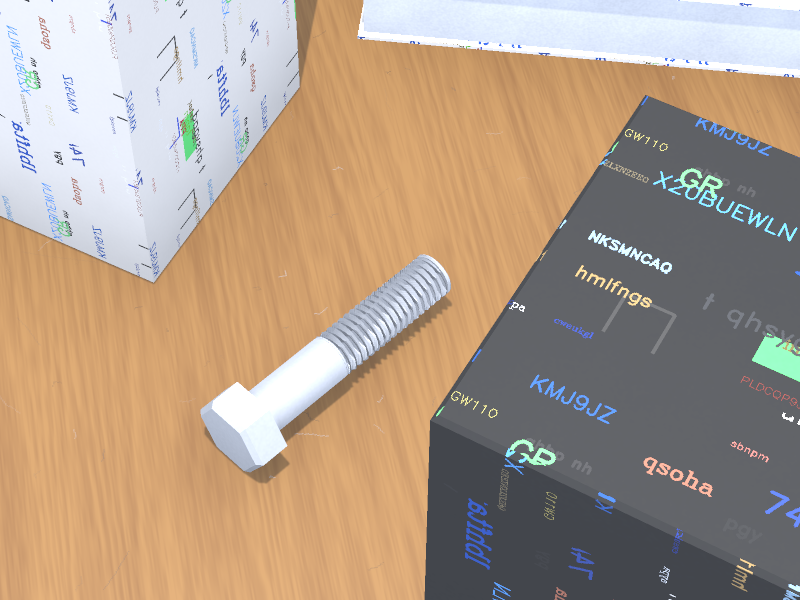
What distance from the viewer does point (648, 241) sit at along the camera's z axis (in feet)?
0.897

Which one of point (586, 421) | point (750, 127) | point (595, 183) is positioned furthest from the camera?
point (750, 127)

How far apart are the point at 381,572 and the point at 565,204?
0.384 ft

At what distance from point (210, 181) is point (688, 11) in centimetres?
13.5

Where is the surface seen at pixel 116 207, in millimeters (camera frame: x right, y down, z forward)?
(-68, -22, 470)

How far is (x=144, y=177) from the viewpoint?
459 millimetres

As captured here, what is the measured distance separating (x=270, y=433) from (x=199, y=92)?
8.6 centimetres

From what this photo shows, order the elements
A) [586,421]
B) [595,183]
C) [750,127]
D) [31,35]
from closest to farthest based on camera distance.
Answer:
[586,421], [595,183], [31,35], [750,127]

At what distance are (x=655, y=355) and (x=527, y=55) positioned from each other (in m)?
0.284

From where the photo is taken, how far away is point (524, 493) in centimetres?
25.8

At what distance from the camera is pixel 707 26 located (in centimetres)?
52.3

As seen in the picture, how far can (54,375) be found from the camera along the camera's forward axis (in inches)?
18.61

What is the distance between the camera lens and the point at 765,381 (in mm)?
259

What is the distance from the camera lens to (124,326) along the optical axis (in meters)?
0.481

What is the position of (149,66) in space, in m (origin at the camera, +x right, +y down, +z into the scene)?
(-0.056, -0.052, 0.439)

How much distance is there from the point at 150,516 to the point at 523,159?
0.461 ft

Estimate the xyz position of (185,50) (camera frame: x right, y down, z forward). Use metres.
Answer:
(-0.050, -0.058, 0.453)

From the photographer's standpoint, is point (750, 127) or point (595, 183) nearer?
point (595, 183)

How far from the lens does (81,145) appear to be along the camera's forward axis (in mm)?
457

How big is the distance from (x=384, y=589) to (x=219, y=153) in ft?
0.407

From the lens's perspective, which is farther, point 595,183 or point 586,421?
point 595,183

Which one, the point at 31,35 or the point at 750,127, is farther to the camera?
the point at 750,127

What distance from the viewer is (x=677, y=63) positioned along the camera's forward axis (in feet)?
1.749
